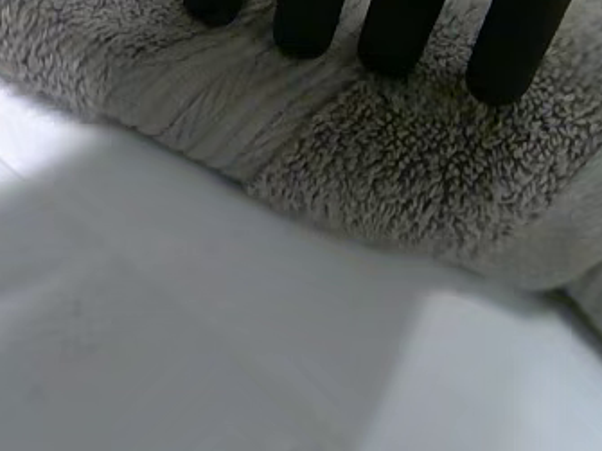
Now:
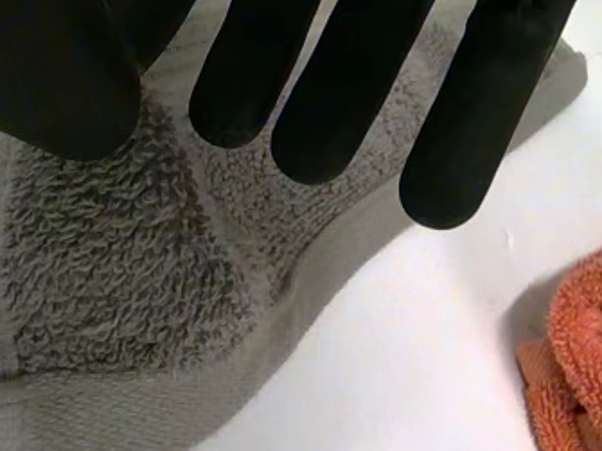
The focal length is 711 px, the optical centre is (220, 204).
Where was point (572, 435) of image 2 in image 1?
out of view
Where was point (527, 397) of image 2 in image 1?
out of view
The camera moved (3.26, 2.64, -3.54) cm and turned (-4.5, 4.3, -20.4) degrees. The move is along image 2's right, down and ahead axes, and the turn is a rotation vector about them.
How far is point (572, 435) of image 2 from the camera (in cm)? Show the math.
In image 1: out of view, so can't triangulate
Estimated depth ≈ 23.0 cm
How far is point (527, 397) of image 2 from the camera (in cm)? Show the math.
In image 1: out of view, so can't triangulate
Estimated depth ≈ 24.1 cm
